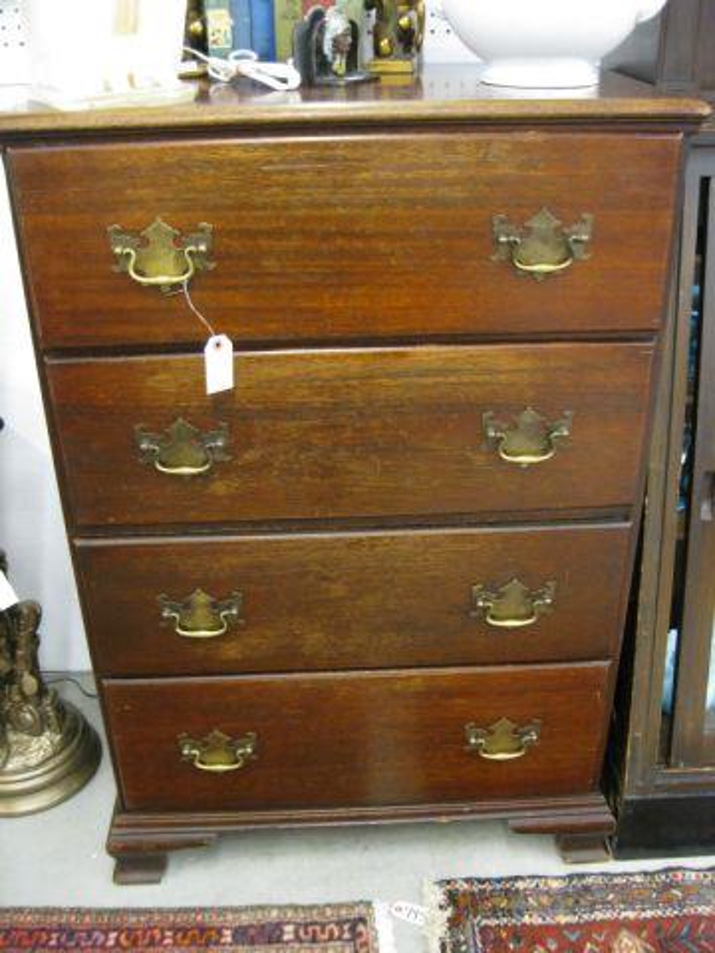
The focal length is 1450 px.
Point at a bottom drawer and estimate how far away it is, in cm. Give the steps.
Position in the image: (358, 739)
Edge pixels: (116, 747), (604, 727)
Span in pixels = √((604 - 116)² + (747 - 727)²) = 488 px
Actual span ≈ 71.5 cm
Distance = focal length · actual span / span in pixels = 1450 · 71.5 / 488 = 212.4 cm
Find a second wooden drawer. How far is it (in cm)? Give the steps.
Position in the image: (352, 433)
Edge pixels: (60, 445), (644, 421)
Span in pixels = √((644 - 60)² + (445 - 421)²) = 584 px
Actual span ≈ 76.0 cm
Distance = focal length · actual span / span in pixels = 1450 · 76.0 / 584 = 188.7 cm
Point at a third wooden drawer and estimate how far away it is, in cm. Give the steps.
Position in the image: (354, 600)
Edge pixels: (88, 608), (620, 592)
Span in pixels = √((620 - 88)² + (608 - 592)²) = 532 px
Actual span ≈ 73.7 cm
Distance = focal length · actual span / span in pixels = 1450 · 73.7 / 532 = 200.9 cm
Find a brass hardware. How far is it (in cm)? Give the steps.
Position in the image: (161, 253)
Edge pixels: (112, 251), (207, 255)
Span in pixels = √((207 - 112)² + (255 - 251)²) = 95 px
Actual span ≈ 11.6 cm
Distance = focal length · actual span / span in pixels = 1450 · 11.6 / 95 = 177.1 cm
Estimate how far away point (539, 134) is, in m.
1.735
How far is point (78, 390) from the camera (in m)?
1.846
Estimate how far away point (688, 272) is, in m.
1.940
